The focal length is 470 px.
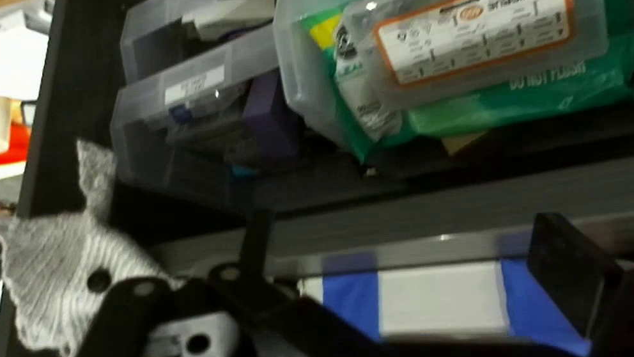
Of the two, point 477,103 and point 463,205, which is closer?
point 463,205

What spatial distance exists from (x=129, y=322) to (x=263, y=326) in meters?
0.028

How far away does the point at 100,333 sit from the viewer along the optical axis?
0.302ft

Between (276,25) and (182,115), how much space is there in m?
0.200

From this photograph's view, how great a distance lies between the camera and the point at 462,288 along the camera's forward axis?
32.7cm

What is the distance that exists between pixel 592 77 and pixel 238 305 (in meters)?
0.352

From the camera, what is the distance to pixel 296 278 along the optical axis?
38.8 centimetres

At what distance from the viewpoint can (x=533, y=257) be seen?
0.159 metres

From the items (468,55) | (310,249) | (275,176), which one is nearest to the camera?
(310,249)

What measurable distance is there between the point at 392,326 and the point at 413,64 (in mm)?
205

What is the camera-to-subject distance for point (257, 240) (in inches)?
5.28

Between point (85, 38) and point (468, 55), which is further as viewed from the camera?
point (85, 38)

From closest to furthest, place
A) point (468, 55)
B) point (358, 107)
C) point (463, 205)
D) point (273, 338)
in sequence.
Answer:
point (273, 338), point (463, 205), point (468, 55), point (358, 107)

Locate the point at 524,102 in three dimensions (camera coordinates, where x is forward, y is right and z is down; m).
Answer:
(0.379, 0.168, -0.062)

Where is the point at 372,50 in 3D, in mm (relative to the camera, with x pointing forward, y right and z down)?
(379, 45, -103)

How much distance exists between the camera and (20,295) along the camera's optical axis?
379 mm

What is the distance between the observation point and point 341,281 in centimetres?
37.2

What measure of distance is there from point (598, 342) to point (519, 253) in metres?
0.222

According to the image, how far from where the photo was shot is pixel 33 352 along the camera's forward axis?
41.1cm

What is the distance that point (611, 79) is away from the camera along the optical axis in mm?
345

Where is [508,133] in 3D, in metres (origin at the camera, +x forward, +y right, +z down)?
(0.415, 0.170, -0.040)

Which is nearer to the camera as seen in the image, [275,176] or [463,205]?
[463,205]

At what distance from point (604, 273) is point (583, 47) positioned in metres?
0.277
